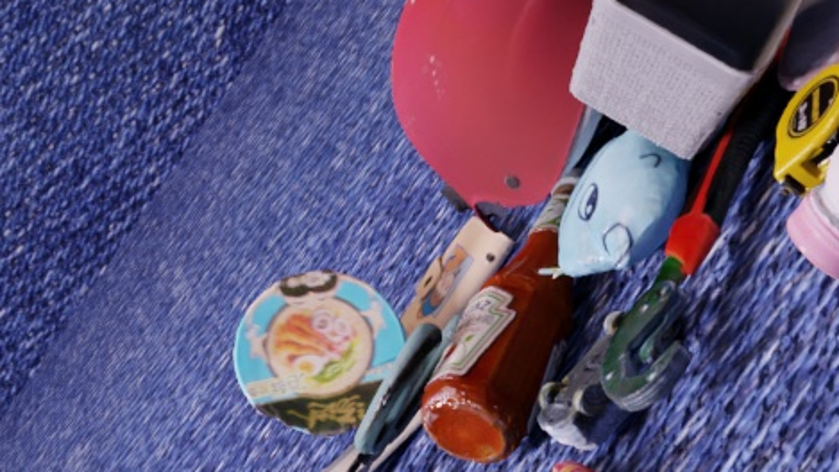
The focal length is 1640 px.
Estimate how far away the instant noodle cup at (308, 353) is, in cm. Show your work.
Endpoints: (353, 276), (272, 418)
True size ≈ 11.1 cm
Size in the image = √((353 - 272)² + (418 - 276)²) = 163 px
Distance from the camera = focal length × true size / size in the image = 1640 × 11.1 / 163 = 111.7 cm
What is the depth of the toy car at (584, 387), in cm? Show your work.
Endpoints: (674, 340), (570, 448)
True size ≈ 7.5 cm
Size in the image = √((674 - 570)² + (448 - 340)²) = 150 px
Distance from the camera = focal length × true size / size in the image = 1640 × 7.5 / 150 = 82.0 cm
